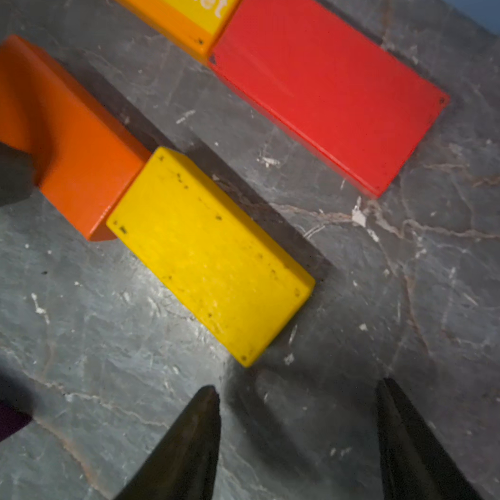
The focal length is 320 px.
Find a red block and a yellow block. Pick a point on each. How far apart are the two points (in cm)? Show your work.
Red block: pixel (311, 72), depth ≈ 8.4 cm
Yellow block: pixel (238, 282), depth ≈ 8.9 cm
Offset across the image ≈ 5.6 cm
Depth offset = 8.9 − 8.4 = 0.5 cm
Distance = √(offset across the image² + depth offset²) = √(5.6² + 0.5²) = 5.6 cm
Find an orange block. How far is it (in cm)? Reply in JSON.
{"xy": [30, 104], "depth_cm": 9.8}
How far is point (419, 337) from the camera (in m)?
0.095
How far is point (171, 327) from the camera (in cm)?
10.7
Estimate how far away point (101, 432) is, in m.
0.111
